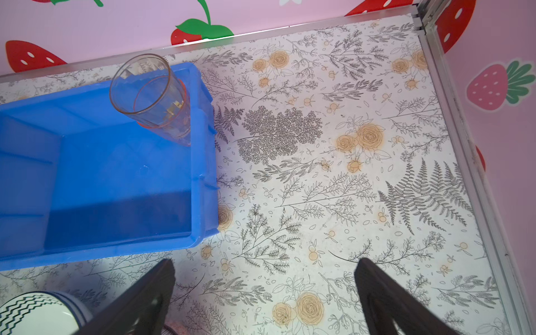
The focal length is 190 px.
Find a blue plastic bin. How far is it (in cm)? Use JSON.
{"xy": [116, 249], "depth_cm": 22.7}
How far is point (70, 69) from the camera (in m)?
0.465
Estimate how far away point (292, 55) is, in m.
0.376
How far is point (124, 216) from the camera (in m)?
0.336
